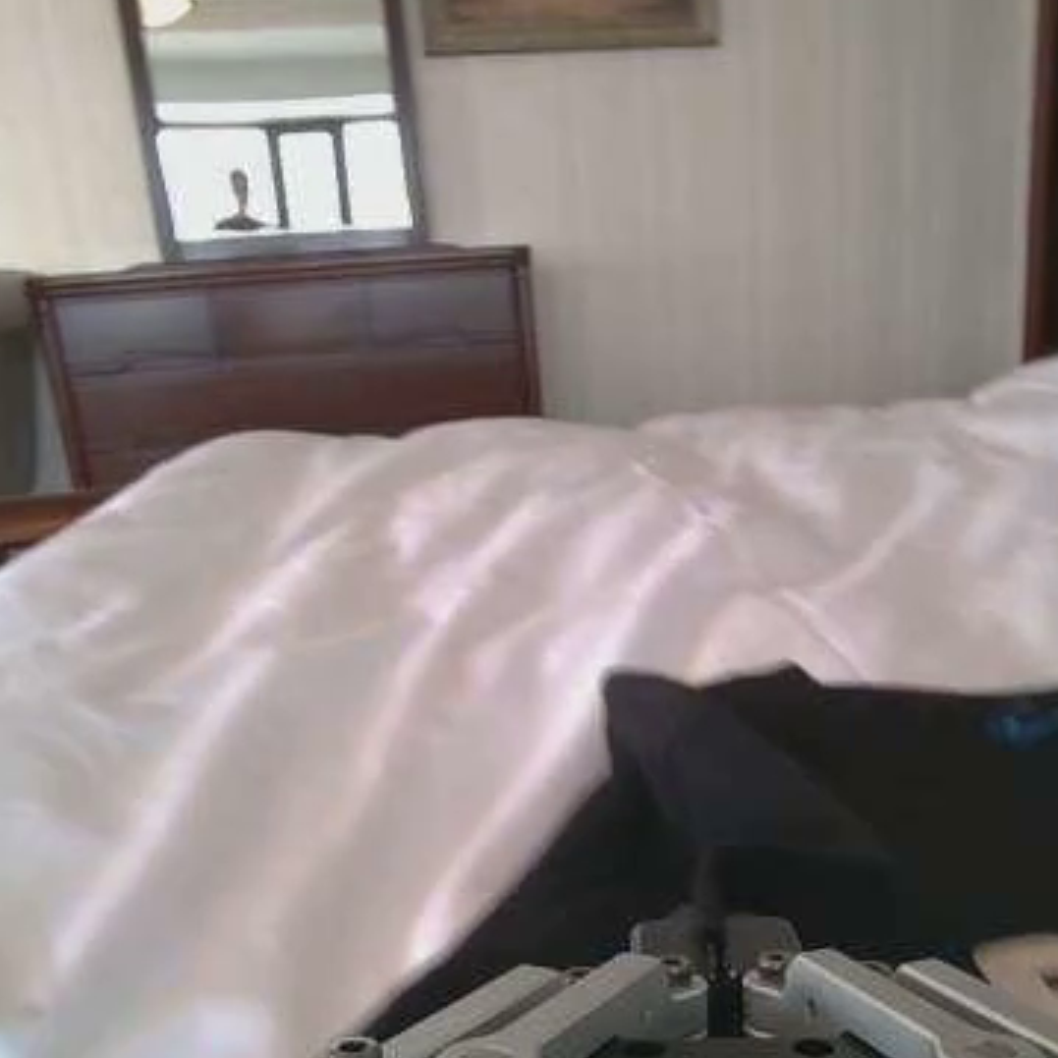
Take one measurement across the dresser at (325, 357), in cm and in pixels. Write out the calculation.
Real span ≈ 114.0 cm
Opposite edges: (54, 385), (535, 336)
Span in the image = √((535 − 54)² + (385 − 336)²) = 483 px
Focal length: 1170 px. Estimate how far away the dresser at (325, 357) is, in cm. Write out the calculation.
Depth = focal length × real span ÷ span in the image = 1170 × 114.0 ÷ 483 = 276.1 cm
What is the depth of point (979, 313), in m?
3.61
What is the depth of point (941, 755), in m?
0.41
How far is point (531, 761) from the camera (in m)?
0.44
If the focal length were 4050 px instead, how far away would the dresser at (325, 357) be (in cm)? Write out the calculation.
Depth = focal length × real span ÷ span in the image = 4050 × 114.0 ÷ 483 = 955.9 cm
